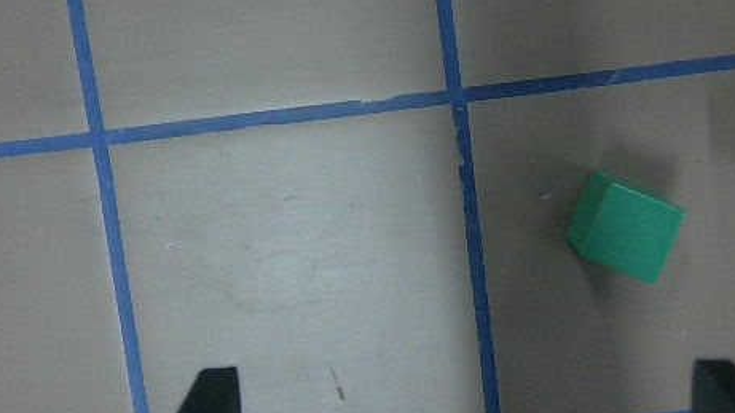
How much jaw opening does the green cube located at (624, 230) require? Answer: Around 6.2 cm, I'd say.
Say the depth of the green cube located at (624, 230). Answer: Looks like 45.2 cm.
